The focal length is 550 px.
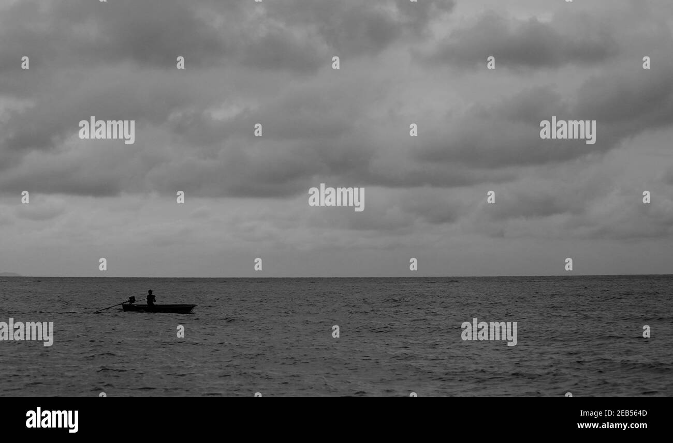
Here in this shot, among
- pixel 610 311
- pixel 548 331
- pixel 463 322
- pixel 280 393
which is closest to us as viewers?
pixel 280 393

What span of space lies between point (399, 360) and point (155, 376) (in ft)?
49.1

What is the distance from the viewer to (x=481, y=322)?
207 ft

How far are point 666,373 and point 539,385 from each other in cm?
819

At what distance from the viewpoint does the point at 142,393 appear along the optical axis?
2572 cm

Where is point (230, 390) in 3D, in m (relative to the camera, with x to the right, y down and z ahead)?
(-5.10, 8.13, 26.27)

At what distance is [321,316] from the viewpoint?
71.8 meters

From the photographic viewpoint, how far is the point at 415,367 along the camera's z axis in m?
32.4

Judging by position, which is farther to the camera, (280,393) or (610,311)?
(610,311)

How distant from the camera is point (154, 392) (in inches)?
1023

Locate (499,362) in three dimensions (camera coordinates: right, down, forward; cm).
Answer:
(1006, 871, 3359)

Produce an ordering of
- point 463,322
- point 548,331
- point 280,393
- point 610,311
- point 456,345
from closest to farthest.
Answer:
1. point 280,393
2. point 456,345
3. point 548,331
4. point 463,322
5. point 610,311

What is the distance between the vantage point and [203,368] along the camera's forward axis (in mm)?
31531

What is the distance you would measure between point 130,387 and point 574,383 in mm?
22209

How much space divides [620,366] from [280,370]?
19.9 meters

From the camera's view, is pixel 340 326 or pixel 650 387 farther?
pixel 340 326

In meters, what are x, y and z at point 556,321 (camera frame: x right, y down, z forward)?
(24.84, 11.27, 61.50)

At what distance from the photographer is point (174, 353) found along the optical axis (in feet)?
121

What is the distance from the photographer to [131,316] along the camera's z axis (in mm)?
63469

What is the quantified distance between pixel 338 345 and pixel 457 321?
964 inches

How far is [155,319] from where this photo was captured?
194 ft

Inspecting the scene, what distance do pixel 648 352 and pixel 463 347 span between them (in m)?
12.3

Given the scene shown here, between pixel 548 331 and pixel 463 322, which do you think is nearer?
pixel 548 331
